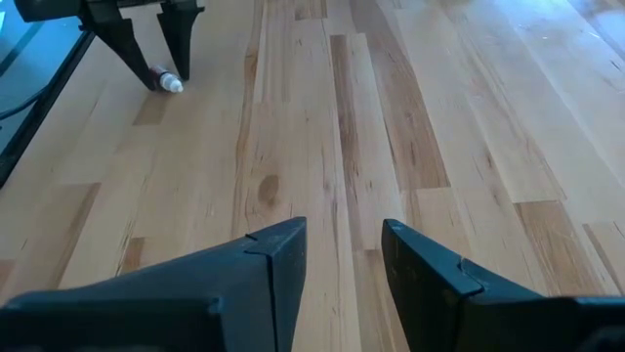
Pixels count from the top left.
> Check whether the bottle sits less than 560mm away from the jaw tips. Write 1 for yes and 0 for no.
1
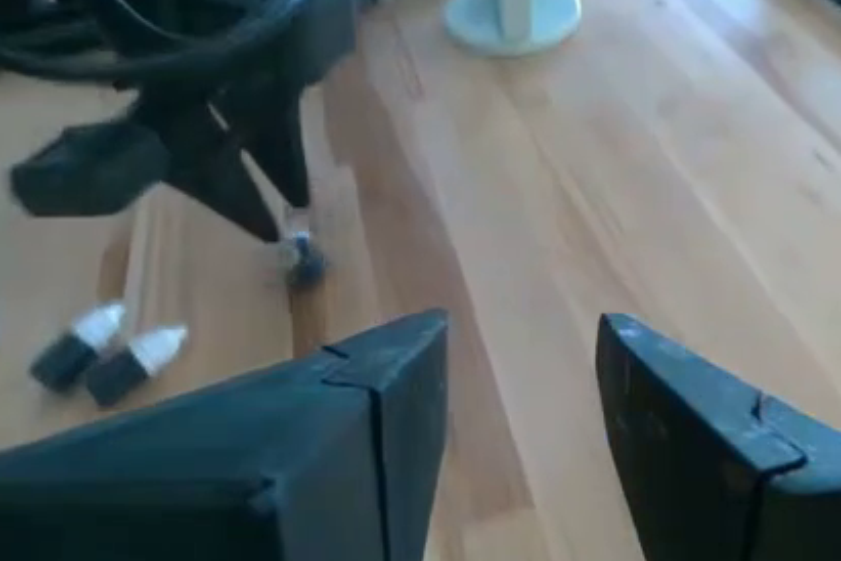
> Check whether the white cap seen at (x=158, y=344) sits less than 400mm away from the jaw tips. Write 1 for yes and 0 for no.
1
